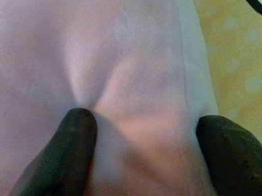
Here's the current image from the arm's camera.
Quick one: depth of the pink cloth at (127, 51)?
The photo places the pink cloth at (127, 51) at a depth of 9.6 centimeters.
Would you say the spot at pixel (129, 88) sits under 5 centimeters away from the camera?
no
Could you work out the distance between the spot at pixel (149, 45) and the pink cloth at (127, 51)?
The real-world distance between the spot at pixel (149, 45) and the pink cloth at (127, 51) is approximately 1.1 centimeters.
